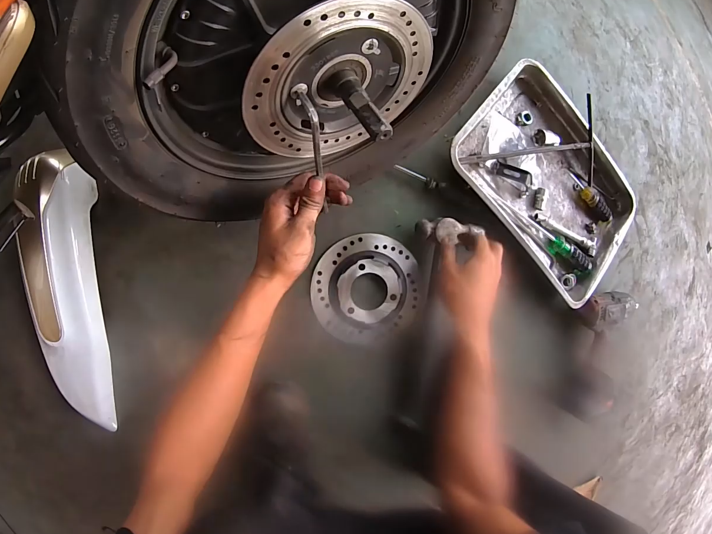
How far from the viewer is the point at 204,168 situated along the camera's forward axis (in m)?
0.33

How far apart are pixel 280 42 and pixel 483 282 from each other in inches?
13.55

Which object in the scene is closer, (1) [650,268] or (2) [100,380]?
(2) [100,380]

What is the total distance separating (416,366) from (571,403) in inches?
15.58

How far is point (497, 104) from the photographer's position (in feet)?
1.82

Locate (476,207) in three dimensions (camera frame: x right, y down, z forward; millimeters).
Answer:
(196, -94, 557)

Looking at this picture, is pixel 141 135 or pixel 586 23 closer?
pixel 141 135

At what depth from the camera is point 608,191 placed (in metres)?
0.61

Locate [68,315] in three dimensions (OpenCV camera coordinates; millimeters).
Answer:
(-455, 83, 440)

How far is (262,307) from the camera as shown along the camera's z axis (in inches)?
13.59

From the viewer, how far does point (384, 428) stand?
22.44 inches

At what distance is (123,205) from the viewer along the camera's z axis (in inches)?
19.21

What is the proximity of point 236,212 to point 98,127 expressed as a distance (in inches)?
8.33

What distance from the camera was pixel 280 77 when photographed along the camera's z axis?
234 mm

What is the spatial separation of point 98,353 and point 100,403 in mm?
107

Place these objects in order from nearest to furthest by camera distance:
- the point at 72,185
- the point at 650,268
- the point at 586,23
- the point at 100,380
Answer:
the point at 72,185, the point at 100,380, the point at 586,23, the point at 650,268

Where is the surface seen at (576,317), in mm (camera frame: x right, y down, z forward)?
(437, 102, 613)

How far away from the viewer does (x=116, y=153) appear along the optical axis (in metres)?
0.23

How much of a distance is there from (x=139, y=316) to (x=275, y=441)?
300 millimetres

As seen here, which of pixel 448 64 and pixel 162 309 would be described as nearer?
pixel 448 64

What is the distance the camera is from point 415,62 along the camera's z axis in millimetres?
284

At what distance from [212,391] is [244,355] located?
0.163ft

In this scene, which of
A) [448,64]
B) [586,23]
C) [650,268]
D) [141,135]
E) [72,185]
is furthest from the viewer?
[650,268]
